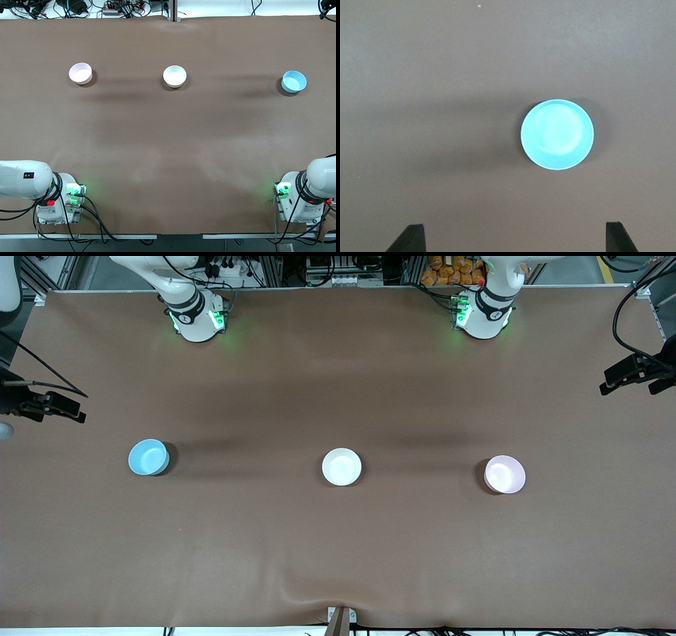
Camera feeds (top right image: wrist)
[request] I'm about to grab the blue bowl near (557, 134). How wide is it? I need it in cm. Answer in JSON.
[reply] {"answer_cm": 12.6}
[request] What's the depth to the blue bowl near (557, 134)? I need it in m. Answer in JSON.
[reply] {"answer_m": 0.549}
